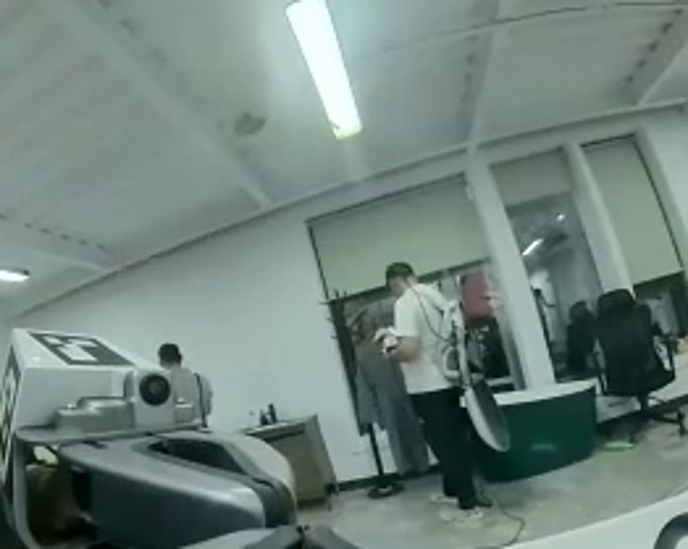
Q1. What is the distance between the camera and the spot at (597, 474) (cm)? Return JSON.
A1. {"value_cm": 211.3}

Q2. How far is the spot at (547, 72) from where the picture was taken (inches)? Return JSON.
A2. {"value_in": 110.5}

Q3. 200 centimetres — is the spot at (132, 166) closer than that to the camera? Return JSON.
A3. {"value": false}

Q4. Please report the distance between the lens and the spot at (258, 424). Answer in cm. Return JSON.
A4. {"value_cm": 343.5}

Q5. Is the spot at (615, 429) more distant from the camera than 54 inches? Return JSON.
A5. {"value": true}

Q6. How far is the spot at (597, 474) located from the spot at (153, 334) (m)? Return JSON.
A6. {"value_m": 3.984}

